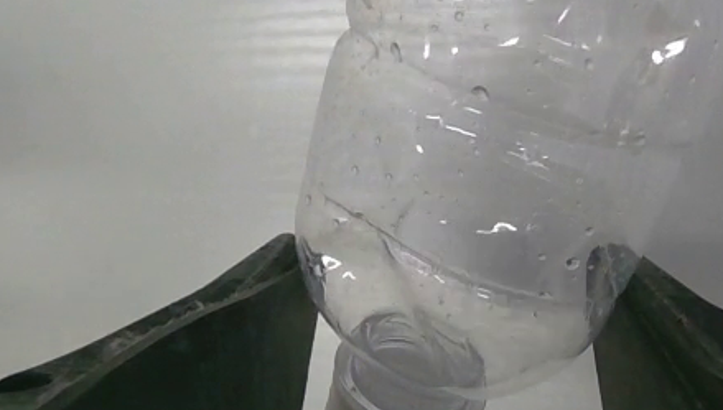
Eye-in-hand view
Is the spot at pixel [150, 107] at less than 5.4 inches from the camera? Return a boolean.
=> False
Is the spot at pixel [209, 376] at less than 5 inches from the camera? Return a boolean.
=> True
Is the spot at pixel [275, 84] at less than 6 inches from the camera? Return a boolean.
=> False
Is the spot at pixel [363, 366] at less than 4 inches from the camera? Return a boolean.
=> False
